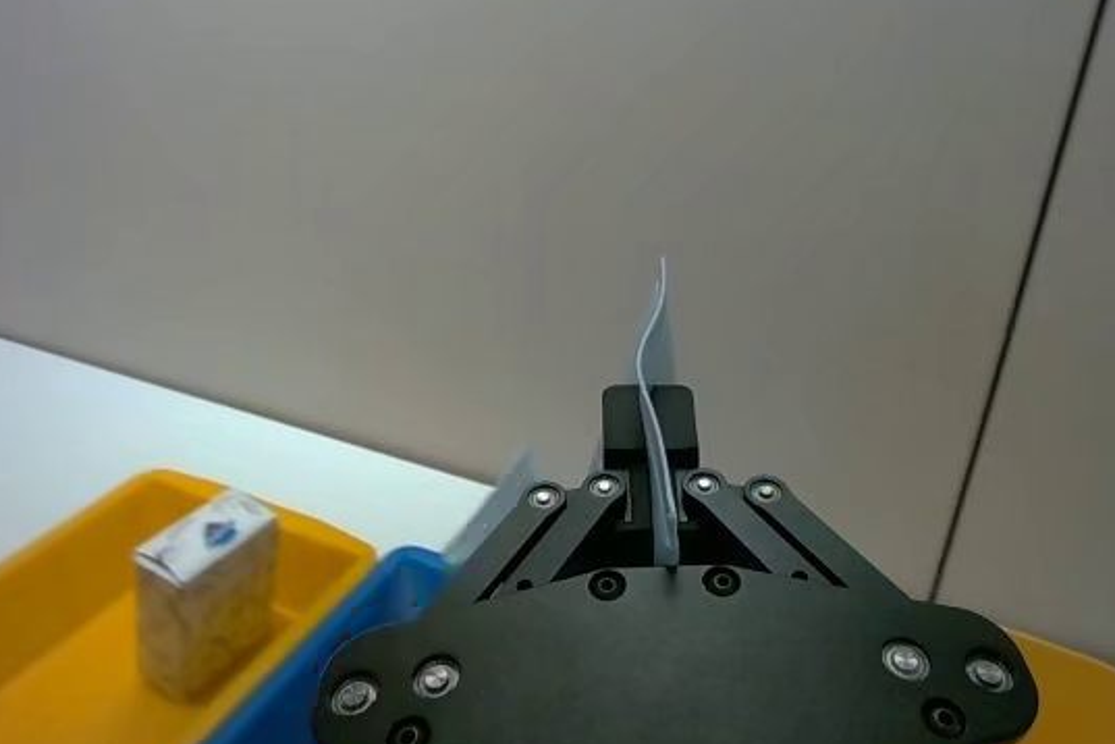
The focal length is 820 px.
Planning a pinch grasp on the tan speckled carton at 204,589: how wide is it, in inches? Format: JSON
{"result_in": 2.9}
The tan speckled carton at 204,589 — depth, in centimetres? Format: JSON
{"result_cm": 38.6}
